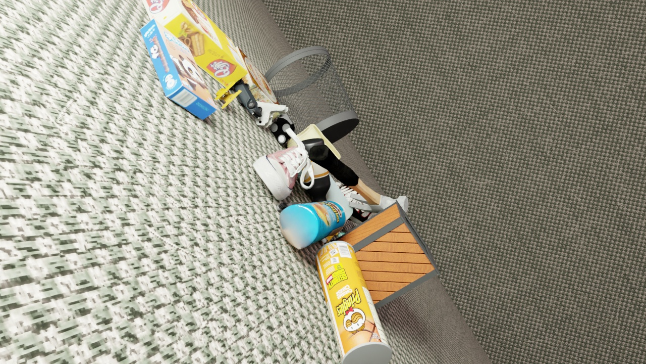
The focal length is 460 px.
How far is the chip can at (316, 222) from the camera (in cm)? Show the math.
Edge pixels: (278, 219), (346, 219)
Real size parallel to the image plane ≈ 12.2 cm
Size in pixels = 346 - 278 = 68 px
Distance = focal length * real size / size in pixels = 460 * 12.2 / 68 = 82.5 cm
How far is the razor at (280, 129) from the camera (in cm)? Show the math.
Edge pixels: (275, 119), (289, 138)
Real size parallel to the image plane ≈ 6.2 cm
Size in pixels = sqrt((289 - 275)^2 + (138 - 119)^2) = 24 px
Distance = focal length * real size / size in pixels = 460 * 6.2 / 24 = 118.8 cm
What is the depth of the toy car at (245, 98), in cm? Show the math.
Edge pixels: (237, 81), (257, 117)
Real size parallel to the image plane ≈ 9.1 cm
Size in pixels = sqrt((257 - 237)^2 + (117 - 81)^2) = 41 px
Distance = focal length * real size / size in pixels = 460 * 9.1 / 41 = 102.1 cm
